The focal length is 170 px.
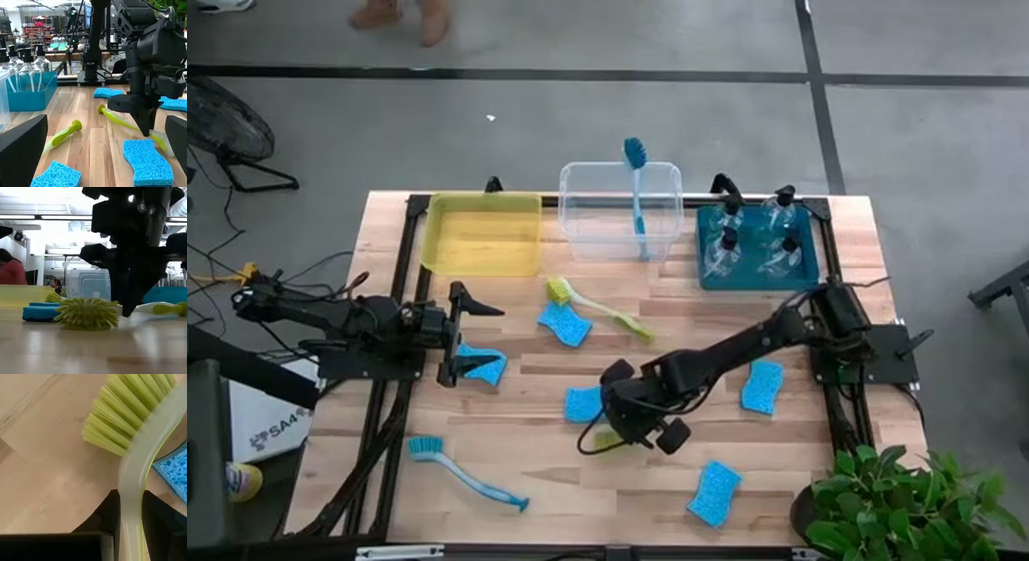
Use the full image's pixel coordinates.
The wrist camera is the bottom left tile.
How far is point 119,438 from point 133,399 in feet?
0.069

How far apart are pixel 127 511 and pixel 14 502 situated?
7.5 cm

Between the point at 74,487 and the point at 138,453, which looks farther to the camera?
the point at 74,487

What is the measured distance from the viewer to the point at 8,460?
117 mm

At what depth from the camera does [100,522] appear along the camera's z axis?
6.5 cm

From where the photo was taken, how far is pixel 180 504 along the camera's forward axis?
4.57 inches

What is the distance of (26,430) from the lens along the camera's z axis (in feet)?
0.381

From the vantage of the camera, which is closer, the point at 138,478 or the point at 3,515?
the point at 138,478

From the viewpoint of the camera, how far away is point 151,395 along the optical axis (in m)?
0.086

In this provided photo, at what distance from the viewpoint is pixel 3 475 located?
0.386 feet

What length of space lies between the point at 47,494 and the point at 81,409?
0.062 meters

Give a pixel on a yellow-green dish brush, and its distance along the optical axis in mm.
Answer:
(140, 441), 90 mm

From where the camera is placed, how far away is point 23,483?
11.8cm

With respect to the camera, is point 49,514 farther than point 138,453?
Yes

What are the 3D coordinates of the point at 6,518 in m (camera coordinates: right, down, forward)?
(-0.057, 0.033, 0.119)

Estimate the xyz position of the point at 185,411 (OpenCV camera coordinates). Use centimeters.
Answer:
(6.6, -4.0, 11.3)

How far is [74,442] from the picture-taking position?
0.116 metres
